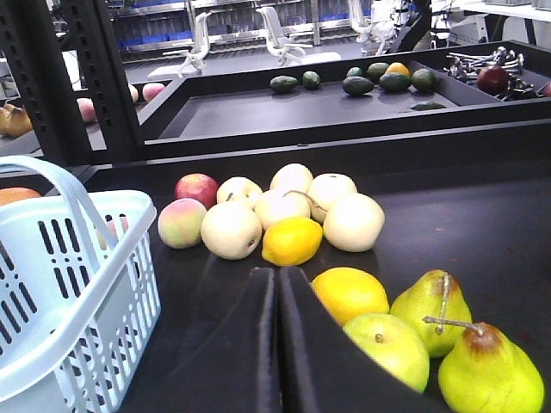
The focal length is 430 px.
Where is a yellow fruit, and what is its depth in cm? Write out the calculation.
Location: (291, 241)
Opposite edges: (263, 241), (320, 241)
Span in the image = 320 - 263 = 57 px
Real span ~ 7.9 cm
Distance from the camera = focal length * real span / span in the image = 430 * 7.9 / 57 = 59.6 cm
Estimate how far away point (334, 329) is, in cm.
8.5
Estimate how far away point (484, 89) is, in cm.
115.8
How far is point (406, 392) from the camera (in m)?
0.064
